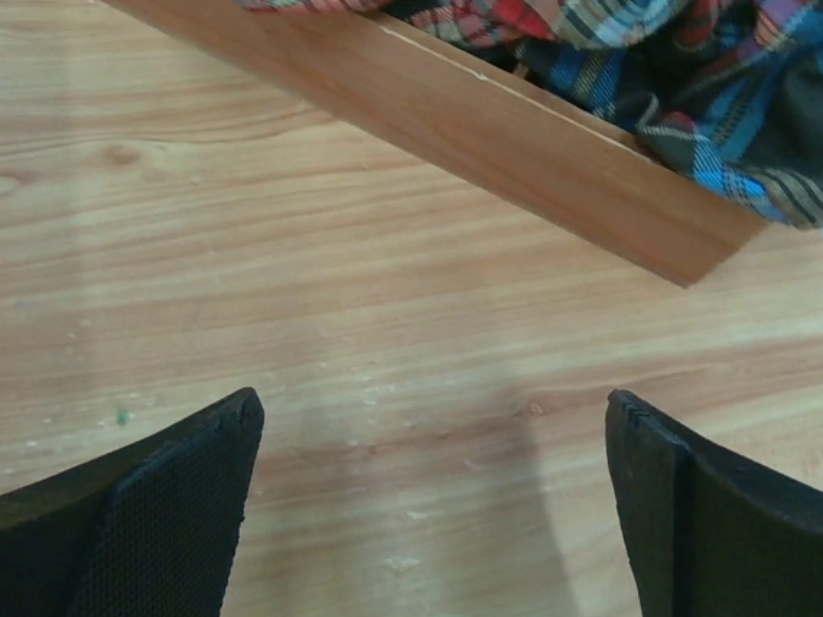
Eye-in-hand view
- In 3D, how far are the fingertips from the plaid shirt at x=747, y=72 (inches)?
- Around 4.9 in
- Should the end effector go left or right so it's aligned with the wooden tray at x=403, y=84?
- Left
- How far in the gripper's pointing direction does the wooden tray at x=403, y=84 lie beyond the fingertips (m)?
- Around 0.109 m
